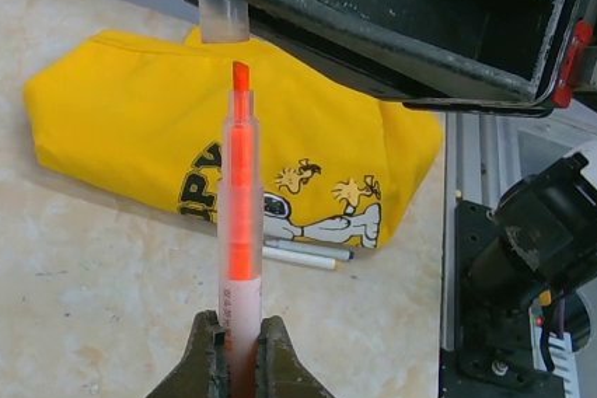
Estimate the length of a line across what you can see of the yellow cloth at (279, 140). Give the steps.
True size ≈ 38.0 cm
Opposite edges: (29, 81), (423, 175)
Size in pixels = √((423 − 29)² + (175 − 81)²) = 405 px
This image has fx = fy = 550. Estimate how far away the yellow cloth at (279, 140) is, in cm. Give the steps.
Distance = focal length × true size / size in pixels = 550 × 38.0 / 405 = 51.6 cm
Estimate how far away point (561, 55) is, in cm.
12.7
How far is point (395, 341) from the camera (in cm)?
47.1
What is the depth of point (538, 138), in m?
0.67
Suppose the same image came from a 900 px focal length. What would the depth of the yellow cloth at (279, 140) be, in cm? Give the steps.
Distance = focal length × true size / size in pixels = 900 × 38.0 / 405 = 84.4 cm
